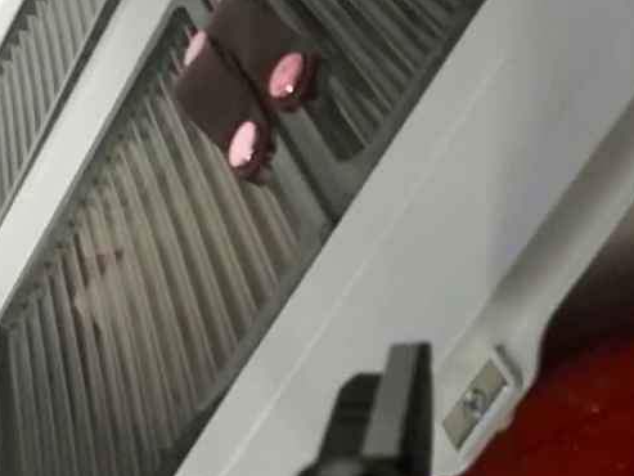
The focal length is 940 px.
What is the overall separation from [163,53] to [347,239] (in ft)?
0.72

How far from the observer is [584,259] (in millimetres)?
188

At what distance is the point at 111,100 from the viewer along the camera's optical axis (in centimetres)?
46.5

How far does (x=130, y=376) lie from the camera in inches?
14.31

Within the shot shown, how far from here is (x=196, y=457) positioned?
0.891 ft

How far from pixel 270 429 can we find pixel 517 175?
9.4cm

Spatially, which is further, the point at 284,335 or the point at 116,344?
the point at 116,344

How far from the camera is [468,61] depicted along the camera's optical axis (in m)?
0.23

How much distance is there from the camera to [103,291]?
0.41m

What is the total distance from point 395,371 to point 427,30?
151 millimetres

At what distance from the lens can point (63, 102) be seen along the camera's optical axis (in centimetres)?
52.4

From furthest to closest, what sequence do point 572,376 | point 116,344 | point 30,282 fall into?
point 30,282 → point 116,344 → point 572,376

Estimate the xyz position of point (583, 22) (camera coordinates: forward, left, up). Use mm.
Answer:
(196, -56, 46)

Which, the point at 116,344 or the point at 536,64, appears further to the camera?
the point at 116,344

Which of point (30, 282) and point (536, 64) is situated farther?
point (30, 282)

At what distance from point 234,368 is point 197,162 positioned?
11.5 centimetres

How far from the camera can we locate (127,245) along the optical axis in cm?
40.4

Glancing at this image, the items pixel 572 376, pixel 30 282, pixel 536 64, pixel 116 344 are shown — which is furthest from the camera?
pixel 30 282

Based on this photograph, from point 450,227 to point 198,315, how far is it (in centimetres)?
13.9

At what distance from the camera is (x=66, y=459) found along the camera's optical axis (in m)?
0.38

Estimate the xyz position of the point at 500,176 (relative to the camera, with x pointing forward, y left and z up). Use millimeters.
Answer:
(202, -40, 13)

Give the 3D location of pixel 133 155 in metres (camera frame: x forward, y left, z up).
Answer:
(0.430, 0.076, 0.035)

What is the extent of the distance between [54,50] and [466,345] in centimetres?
44.8
